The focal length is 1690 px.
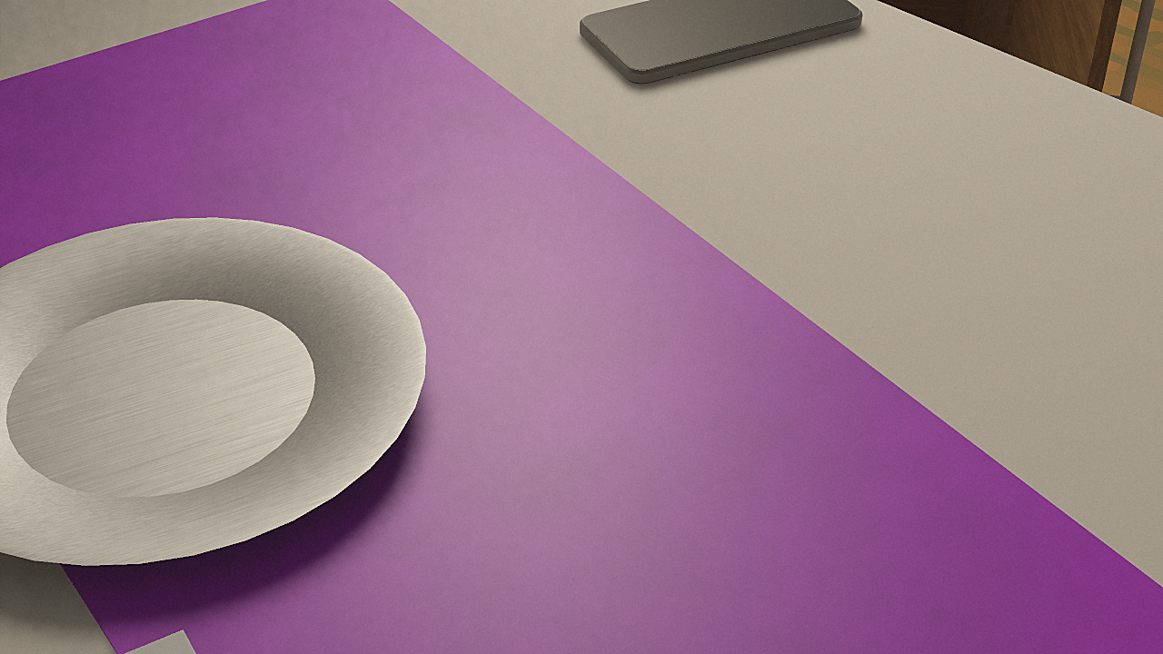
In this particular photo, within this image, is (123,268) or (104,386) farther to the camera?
(123,268)

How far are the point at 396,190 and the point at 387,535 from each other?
22.6cm

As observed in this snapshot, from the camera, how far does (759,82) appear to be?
2.867 ft

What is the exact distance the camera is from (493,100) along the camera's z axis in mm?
857

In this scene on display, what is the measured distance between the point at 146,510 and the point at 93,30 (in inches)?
15.54

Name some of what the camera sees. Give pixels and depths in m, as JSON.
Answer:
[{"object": "phone", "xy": [708, 32], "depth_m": 0.899}]

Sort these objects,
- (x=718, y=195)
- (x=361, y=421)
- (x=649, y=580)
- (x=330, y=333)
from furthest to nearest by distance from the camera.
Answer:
(x=718, y=195) → (x=330, y=333) → (x=361, y=421) → (x=649, y=580)

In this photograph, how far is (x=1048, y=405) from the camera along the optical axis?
674 millimetres

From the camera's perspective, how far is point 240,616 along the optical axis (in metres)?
0.586

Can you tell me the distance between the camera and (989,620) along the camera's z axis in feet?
1.915

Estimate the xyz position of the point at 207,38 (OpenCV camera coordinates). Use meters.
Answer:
(-0.201, -0.155, 0.908)

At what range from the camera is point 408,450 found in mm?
652

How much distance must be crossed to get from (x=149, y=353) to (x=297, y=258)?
7.7 centimetres

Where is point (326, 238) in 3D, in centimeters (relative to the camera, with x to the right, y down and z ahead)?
(-11.1, -3.9, 73.7)

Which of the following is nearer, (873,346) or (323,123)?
(873,346)

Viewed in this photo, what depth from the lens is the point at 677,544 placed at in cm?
61.2

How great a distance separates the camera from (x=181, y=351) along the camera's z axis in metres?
0.693

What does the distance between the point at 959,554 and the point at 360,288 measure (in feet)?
0.884
